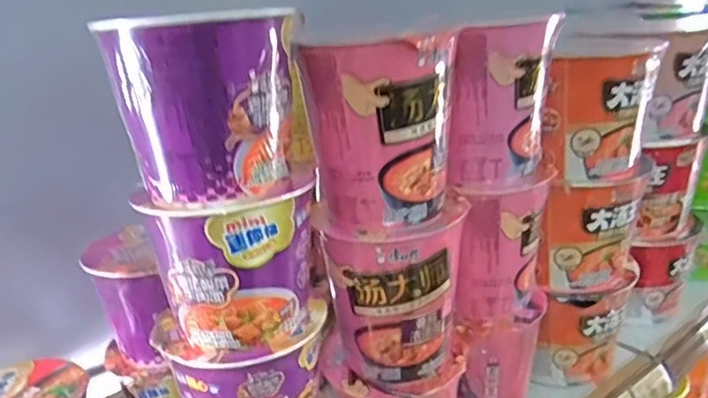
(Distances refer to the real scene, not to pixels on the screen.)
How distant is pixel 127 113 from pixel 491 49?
0.233 metres

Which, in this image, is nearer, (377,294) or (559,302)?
(377,294)

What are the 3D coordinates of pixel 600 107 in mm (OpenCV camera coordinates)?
(196, -73, 480)

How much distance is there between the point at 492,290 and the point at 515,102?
0.503ft

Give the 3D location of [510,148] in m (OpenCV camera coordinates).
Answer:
(0.113, -0.037, 0.434)

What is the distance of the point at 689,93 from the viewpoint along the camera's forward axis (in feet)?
1.927

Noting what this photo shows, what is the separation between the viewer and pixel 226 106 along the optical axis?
0.298m

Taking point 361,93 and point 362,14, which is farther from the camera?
point 362,14

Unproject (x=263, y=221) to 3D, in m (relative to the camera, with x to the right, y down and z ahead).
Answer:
(-0.049, 0.012, 0.326)

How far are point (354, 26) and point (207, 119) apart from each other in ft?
4.746

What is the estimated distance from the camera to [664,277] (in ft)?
2.134

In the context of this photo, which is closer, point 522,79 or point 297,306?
point 297,306

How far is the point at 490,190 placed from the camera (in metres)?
0.446

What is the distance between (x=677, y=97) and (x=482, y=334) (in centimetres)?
31.6

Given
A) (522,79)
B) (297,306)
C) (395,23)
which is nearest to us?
(297,306)

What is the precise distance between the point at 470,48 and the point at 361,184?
121mm

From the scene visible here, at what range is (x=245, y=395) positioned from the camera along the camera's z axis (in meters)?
0.356

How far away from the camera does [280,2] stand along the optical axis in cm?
175.0

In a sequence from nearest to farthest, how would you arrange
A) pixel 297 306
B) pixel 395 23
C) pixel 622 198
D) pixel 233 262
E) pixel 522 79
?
pixel 233 262, pixel 297 306, pixel 522 79, pixel 622 198, pixel 395 23

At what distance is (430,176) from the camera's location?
14.60 inches

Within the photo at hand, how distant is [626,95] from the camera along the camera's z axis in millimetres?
479

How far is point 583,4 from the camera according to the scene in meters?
1.032

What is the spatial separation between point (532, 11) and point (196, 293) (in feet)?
3.430
